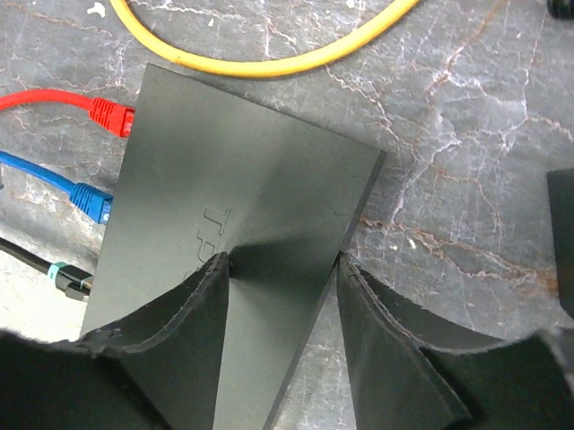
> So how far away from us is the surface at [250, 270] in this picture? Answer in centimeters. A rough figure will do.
about 15 cm
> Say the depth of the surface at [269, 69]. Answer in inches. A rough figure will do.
about 6 in
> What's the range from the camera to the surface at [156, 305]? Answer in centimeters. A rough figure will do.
about 9 cm
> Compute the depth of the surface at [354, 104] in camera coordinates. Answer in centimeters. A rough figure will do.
about 15 cm
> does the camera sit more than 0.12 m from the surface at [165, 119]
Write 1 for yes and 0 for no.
1
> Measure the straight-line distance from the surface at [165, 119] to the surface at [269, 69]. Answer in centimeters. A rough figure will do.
about 5 cm
